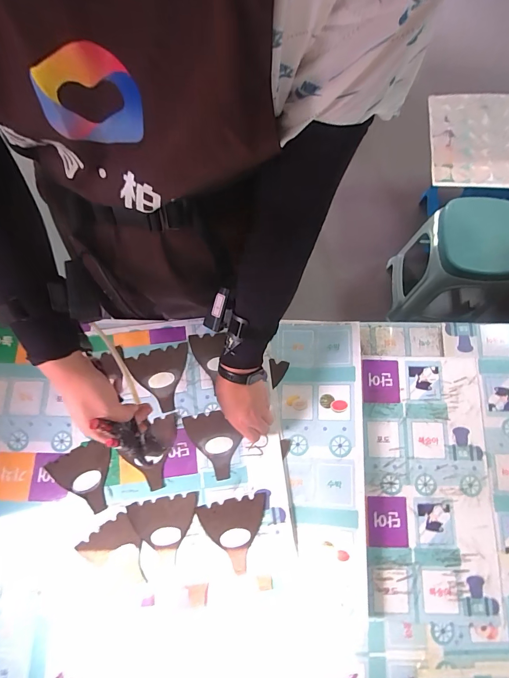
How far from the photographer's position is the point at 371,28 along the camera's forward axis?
22.9 cm

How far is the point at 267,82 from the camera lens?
241mm

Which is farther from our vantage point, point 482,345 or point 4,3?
point 482,345

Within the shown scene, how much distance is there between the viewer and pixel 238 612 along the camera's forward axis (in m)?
0.525

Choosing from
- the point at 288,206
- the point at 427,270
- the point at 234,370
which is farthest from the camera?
the point at 427,270

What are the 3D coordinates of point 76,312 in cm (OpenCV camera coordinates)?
(-20.6, -2.6, 41.2)

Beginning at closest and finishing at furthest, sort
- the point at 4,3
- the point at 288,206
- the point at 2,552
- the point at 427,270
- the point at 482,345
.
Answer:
the point at 4,3
the point at 288,206
the point at 2,552
the point at 482,345
the point at 427,270

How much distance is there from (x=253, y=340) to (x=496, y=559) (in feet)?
1.909

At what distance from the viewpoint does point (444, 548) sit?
537 millimetres

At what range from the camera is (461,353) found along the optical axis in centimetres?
66.8

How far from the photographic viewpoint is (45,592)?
56.2 centimetres

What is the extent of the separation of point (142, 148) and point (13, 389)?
23.23 inches

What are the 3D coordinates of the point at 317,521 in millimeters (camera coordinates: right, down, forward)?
(113, 327, 554)

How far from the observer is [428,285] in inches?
48.00

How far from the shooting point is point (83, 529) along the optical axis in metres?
0.582

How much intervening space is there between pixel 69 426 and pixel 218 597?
0.416 meters

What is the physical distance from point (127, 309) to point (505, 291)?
1.641 m

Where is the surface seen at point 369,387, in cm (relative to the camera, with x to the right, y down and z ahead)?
(23.2, 10.2, 64.4)

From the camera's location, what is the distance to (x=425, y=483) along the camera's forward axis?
57.8 centimetres

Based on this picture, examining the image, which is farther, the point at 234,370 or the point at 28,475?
the point at 28,475

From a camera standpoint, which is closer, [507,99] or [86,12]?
[86,12]

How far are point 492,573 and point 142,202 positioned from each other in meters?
0.770

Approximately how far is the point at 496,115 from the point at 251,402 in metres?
1.526
